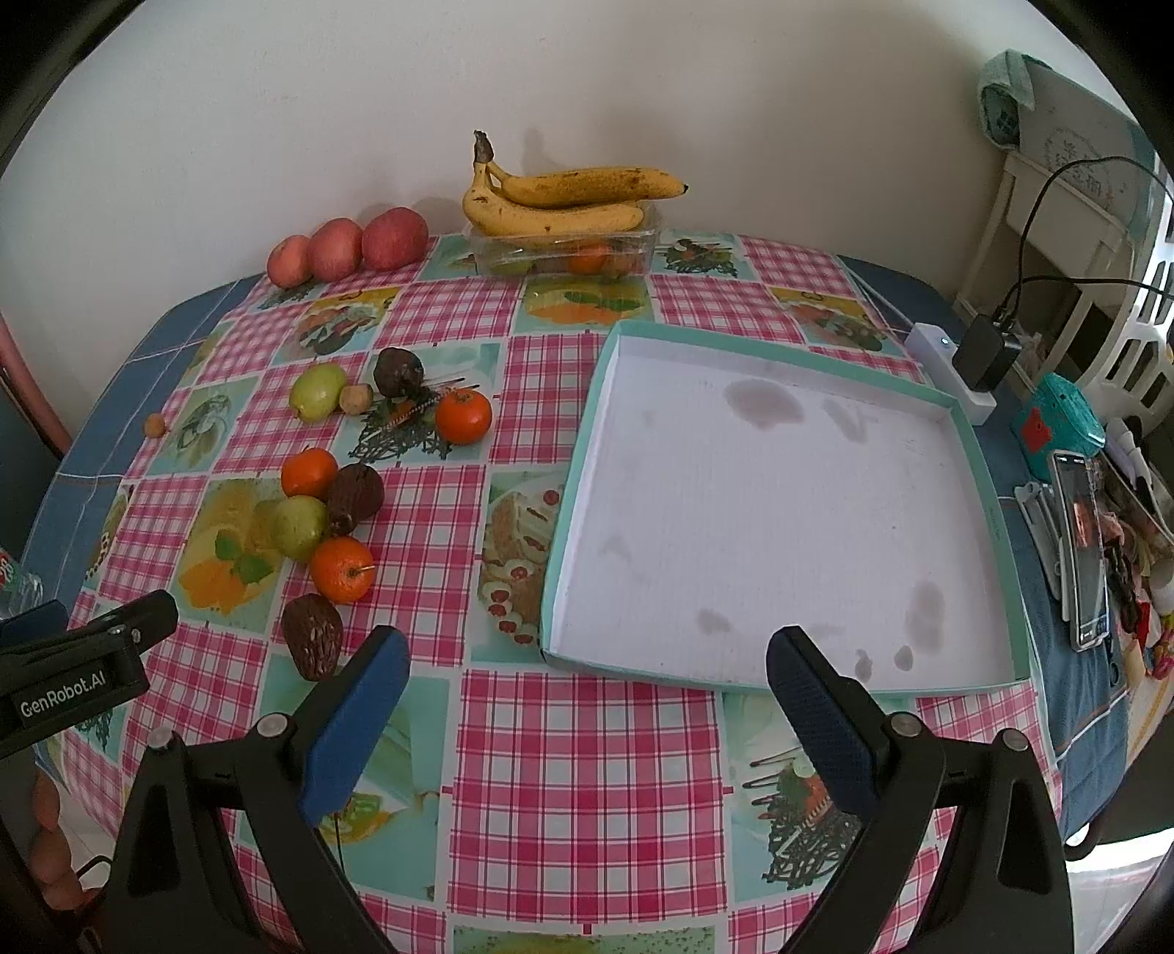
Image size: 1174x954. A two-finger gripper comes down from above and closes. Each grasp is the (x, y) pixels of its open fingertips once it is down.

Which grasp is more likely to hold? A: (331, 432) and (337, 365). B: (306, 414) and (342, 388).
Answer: A

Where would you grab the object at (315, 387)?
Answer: [[283, 429], [365, 374]]

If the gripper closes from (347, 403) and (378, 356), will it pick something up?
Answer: No

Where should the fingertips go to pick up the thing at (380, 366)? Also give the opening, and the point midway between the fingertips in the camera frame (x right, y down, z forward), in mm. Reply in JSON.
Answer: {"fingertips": [[368, 383], [437, 368]], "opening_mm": 58, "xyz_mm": [-140, -98, 315]}

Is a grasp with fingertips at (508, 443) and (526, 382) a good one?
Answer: No

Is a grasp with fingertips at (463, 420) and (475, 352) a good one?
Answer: No

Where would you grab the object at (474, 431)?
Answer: [[423, 437], [507, 409]]

